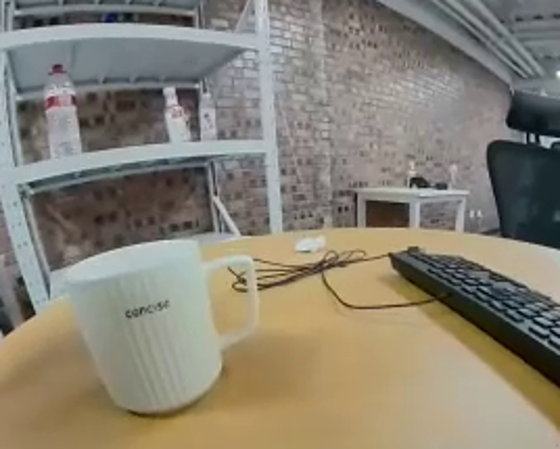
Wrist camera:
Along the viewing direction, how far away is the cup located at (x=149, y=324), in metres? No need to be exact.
about 0.17 metres
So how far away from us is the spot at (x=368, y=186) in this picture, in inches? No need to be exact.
about 97 inches
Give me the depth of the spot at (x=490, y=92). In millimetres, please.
about 3393 millimetres
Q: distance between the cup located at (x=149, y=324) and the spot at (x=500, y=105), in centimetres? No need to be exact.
about 469 centimetres
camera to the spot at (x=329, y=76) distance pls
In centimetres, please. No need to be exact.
about 215 centimetres
